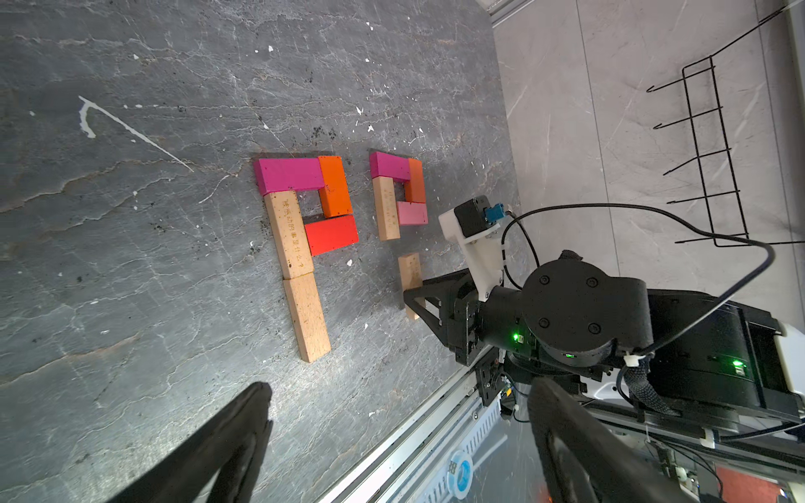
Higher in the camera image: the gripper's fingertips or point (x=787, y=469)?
The gripper's fingertips.
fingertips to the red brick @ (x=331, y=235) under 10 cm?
No.
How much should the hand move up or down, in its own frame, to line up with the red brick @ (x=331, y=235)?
3.6 cm down.
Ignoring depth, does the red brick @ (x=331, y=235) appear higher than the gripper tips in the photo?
Yes.
